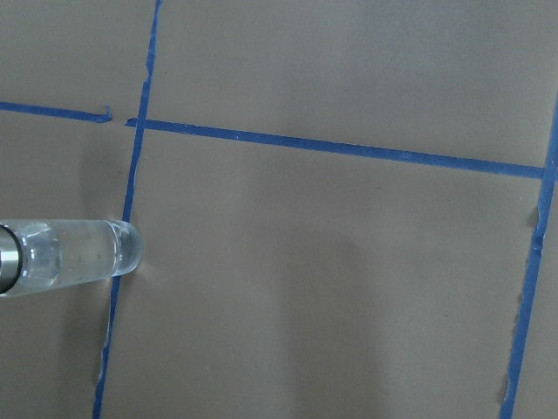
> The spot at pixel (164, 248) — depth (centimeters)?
That's 43.2 centimeters.
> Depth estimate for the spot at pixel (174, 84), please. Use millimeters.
Looks like 431 millimeters.
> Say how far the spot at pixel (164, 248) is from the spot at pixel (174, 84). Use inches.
It comes to 6.9 inches.
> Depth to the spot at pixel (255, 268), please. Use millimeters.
408 millimeters.
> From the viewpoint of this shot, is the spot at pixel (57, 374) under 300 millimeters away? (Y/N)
N
